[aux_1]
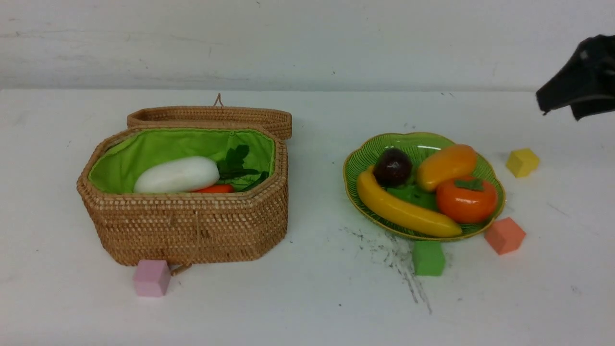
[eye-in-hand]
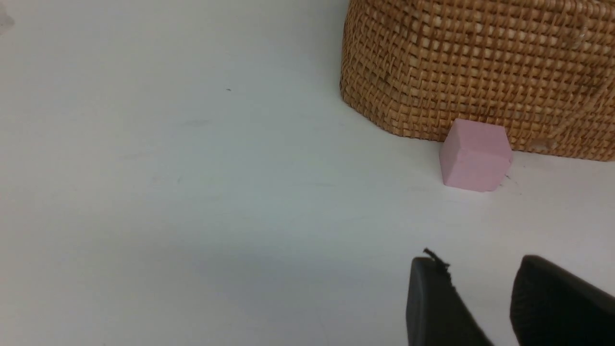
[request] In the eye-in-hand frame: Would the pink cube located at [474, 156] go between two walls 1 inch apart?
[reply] No
